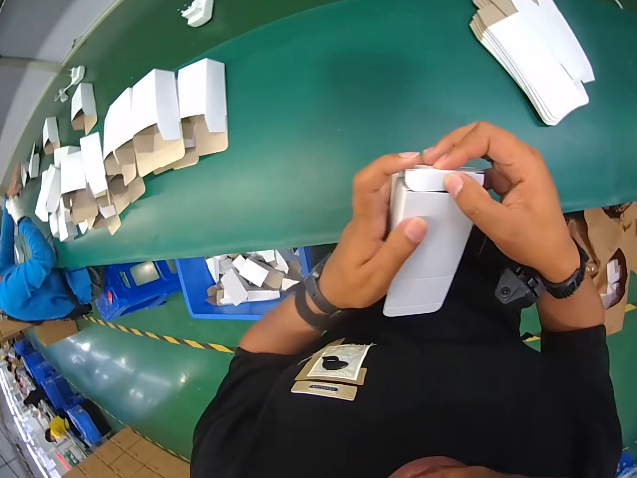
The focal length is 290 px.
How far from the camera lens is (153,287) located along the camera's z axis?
131.1 centimetres

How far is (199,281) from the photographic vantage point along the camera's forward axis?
1.098 metres

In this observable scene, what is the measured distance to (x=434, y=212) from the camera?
19.8 cm

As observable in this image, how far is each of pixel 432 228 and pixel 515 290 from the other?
10.3cm

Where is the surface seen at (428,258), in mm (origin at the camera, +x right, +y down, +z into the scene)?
(91, 17, 226)

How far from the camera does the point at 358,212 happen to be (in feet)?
0.708

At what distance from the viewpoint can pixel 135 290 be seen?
3.994 ft

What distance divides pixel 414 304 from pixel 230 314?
3.082 ft

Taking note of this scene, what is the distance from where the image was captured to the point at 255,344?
0.362 metres

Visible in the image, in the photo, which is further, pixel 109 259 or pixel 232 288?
pixel 232 288

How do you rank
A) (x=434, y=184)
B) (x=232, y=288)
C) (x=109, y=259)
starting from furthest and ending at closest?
(x=232, y=288) > (x=109, y=259) > (x=434, y=184)

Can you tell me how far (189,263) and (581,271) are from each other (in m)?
1.168

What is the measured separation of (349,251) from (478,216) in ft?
0.347

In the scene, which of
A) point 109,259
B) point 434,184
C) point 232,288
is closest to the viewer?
point 434,184

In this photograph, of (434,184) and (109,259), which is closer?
(434,184)

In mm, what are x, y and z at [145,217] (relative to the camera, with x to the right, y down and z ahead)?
(-349, -39, 497)

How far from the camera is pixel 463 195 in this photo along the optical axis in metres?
0.170

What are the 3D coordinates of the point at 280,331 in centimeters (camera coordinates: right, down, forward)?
(-5.0, 11.9, 35.2)

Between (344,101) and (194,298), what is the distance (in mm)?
989

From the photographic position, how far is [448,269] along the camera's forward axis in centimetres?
23.9

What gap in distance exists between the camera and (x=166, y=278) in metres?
1.359

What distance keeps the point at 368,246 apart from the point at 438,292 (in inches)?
3.94
